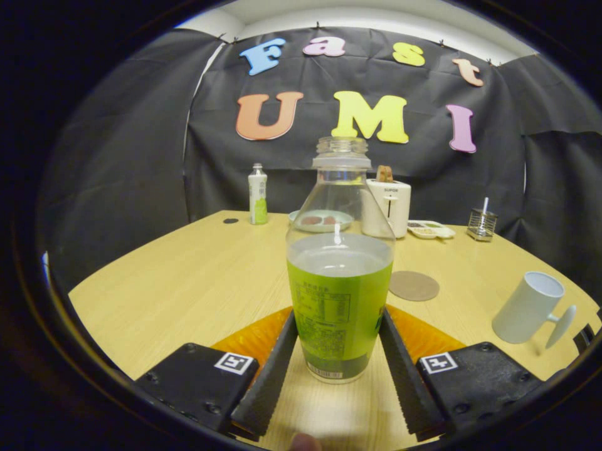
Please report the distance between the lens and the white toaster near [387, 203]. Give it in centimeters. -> It's about 46.7 centimeters away.
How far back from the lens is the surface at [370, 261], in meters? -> I'd estimate 0.093 meters.
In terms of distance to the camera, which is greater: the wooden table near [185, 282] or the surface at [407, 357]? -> Probably the wooden table near [185, 282].
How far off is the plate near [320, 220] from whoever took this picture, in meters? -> It's roughly 0.102 meters from the lens.
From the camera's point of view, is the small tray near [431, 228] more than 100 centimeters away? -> nope
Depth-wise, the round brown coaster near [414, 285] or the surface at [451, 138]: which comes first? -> The round brown coaster near [414, 285], I think.
